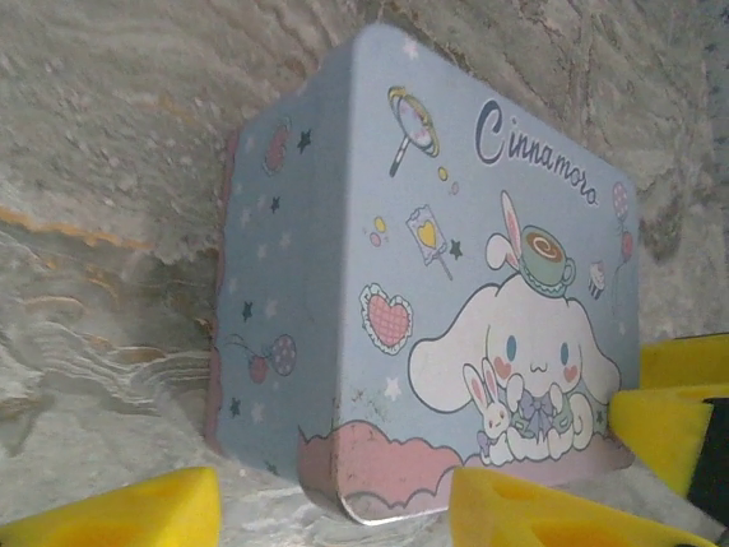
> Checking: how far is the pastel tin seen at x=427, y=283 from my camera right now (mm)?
Approximately 136 millimetres.
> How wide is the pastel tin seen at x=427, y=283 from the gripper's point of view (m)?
0.127 metres, roughly.
